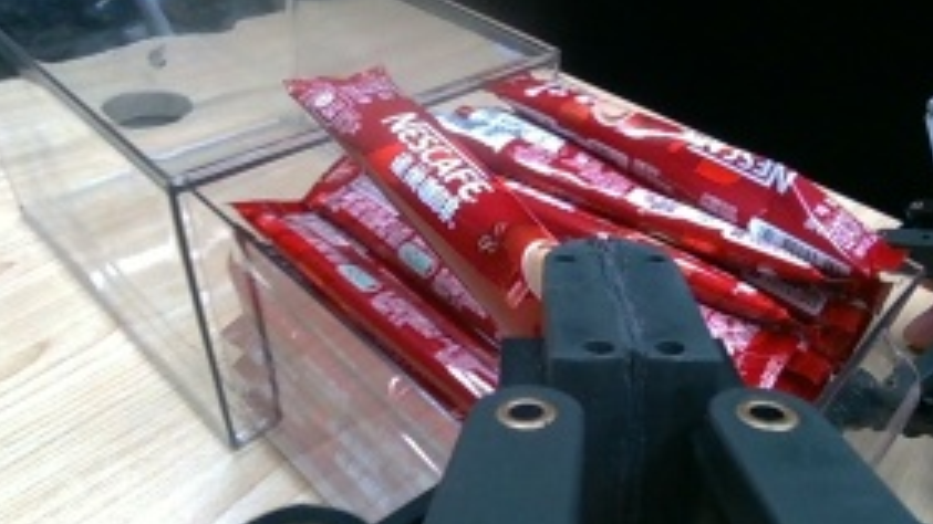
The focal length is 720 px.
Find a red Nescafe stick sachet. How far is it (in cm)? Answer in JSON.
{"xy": [705, 170], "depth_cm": 22.1}
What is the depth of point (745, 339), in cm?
18.2
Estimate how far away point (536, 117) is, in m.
0.25
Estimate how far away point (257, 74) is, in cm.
38.9
